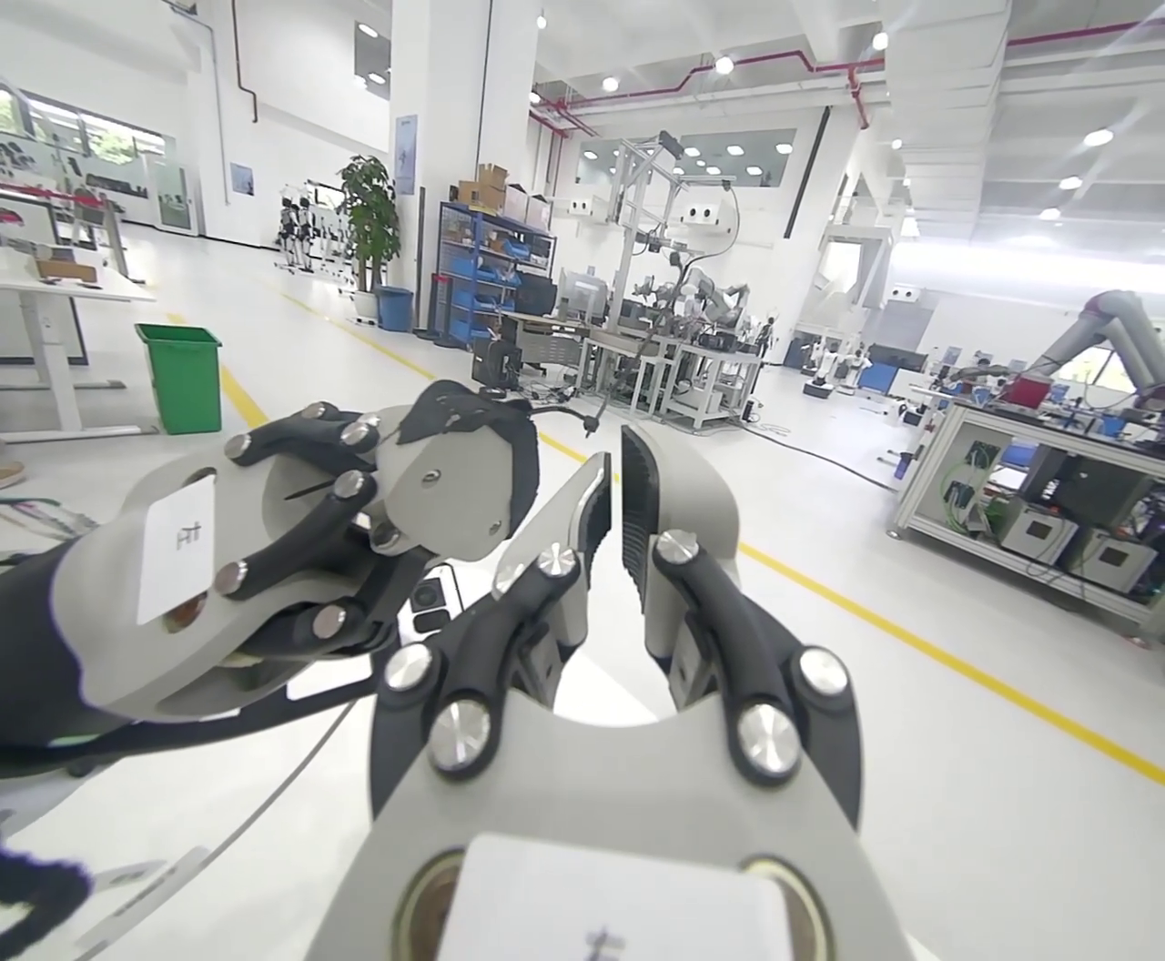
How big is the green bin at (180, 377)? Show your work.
Physical span: about 52.3 cm
Edges: (177, 327), (179, 434)
Apparent span = sqrt((179 - 177)^2 + (434 - 327)^2) = 107 px
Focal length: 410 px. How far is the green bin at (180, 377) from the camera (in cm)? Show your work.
Distance from the camera = focal length * physical span / apparent span = 410 * 52.3 / 107 = 200.4 cm
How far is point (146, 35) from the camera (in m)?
4.770
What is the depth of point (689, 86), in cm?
604.8
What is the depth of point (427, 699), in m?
0.063
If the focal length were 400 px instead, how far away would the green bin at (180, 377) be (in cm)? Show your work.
Distance from the camera = focal length * physical span / apparent span = 400 * 52.3 / 107 = 195.5 cm
